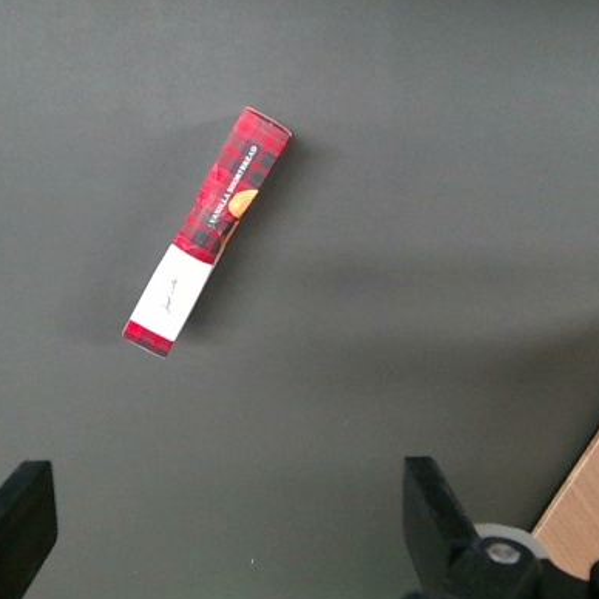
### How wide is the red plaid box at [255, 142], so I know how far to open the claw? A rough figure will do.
4 cm

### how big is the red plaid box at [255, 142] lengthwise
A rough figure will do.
Estimated 22 cm.

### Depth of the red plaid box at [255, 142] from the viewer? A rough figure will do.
Somewhere near 46 cm.

